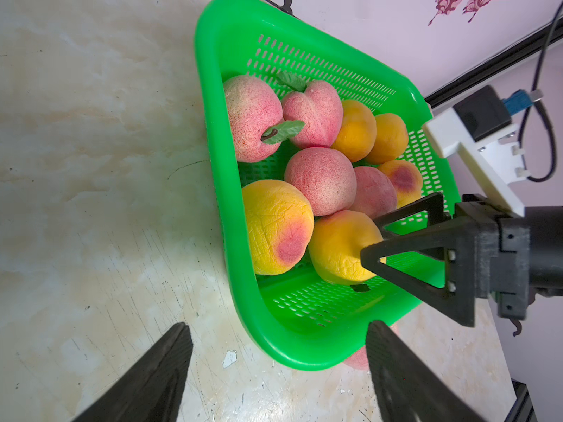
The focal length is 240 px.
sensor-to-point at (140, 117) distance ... 206mm.
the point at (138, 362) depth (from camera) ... 72mm.
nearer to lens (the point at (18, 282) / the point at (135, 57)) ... The point at (18, 282).
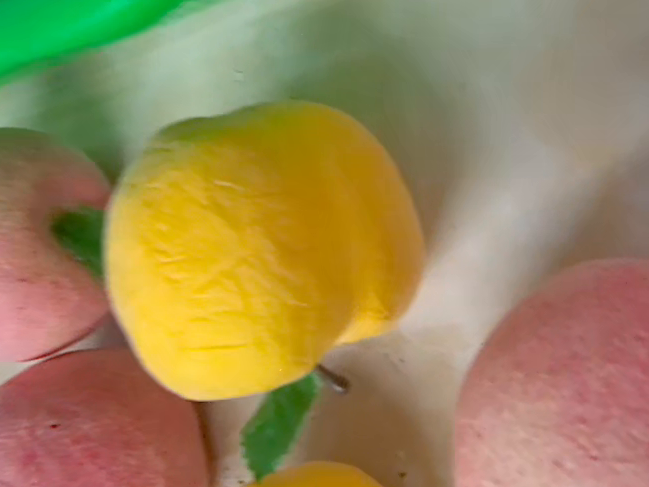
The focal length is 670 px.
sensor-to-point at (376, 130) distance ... 214mm.
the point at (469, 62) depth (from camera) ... 195mm.
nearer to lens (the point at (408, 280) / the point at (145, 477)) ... The point at (408, 280).
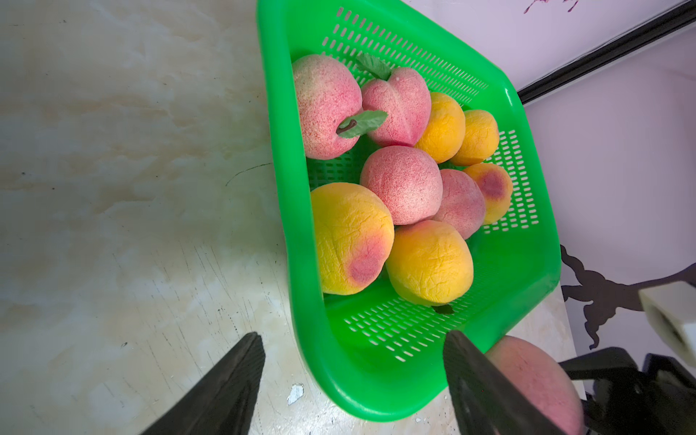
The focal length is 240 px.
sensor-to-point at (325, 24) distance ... 185mm.
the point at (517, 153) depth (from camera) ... 334mm.
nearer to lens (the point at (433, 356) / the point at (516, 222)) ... The point at (433, 356).
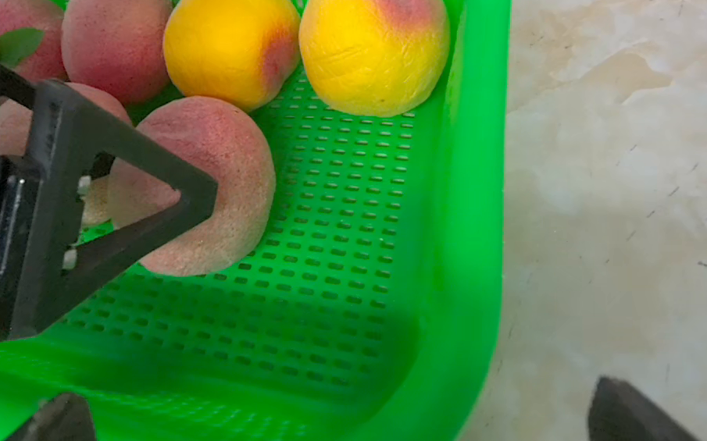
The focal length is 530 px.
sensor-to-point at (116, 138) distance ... 165mm.
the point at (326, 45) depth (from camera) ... 251mm.
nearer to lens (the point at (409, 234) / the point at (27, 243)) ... The point at (27, 243).
